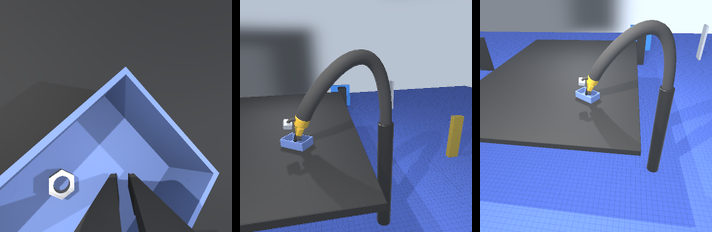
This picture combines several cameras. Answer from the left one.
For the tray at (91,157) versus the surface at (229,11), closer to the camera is the tray at (91,157).
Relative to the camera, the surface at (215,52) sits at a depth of 171 mm.
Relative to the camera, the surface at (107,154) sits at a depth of 100 mm.
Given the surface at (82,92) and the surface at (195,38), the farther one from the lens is the surface at (195,38).
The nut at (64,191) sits 81 mm from the camera.
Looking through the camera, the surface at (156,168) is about 112 mm away.
